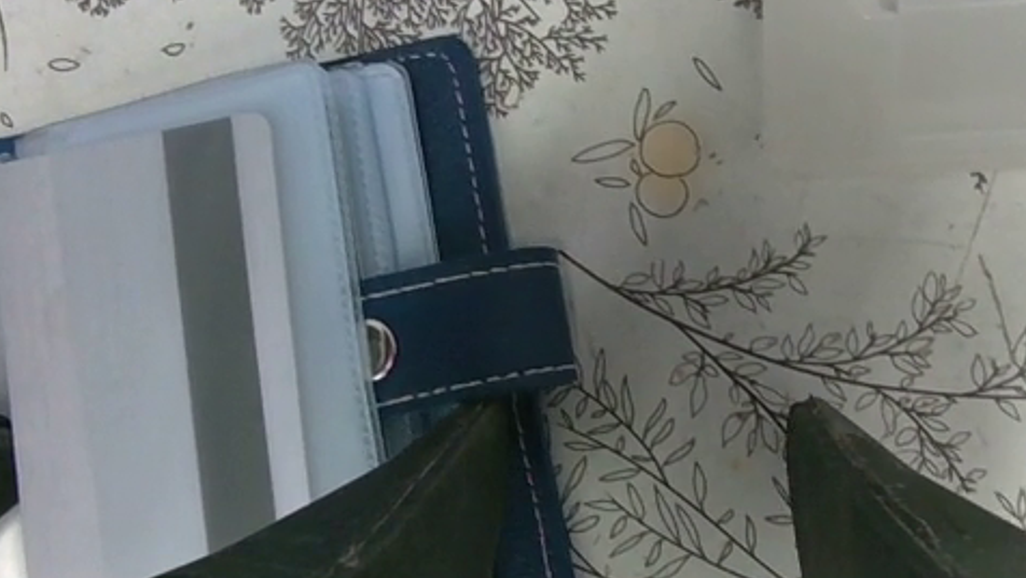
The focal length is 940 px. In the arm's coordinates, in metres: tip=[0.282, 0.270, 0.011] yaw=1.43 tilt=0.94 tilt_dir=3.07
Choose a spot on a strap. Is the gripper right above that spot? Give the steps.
Strap: pixel (470, 311)
Where the gripper would land: (648, 418)
Gap right in the image: about -0.026 m
Gap up in the image: about 0.018 m
Image right, in the arm's axes = (cos(yaw), sin(yaw)) = (cos(1.43), sin(1.43)) = (0.140, 0.990)
Image up, in the arm's axes = (-sin(yaw), cos(yaw)) = (-0.990, 0.140)
Move = gap right * image right + gap up * image up = -0.026 * (0.140, 0.990) + 0.018 * (-0.990, 0.140) = (-0.021, -0.023) m
Target = tip + move = (0.282, 0.270) + (-0.021, -0.023) = (0.261, 0.247) m
Distance to move = sqrt((-0.021)^2 + (-0.023)^2) = 0.031 m
Lined up (within 0.02 m)? 0.031 >= 0.02, so no
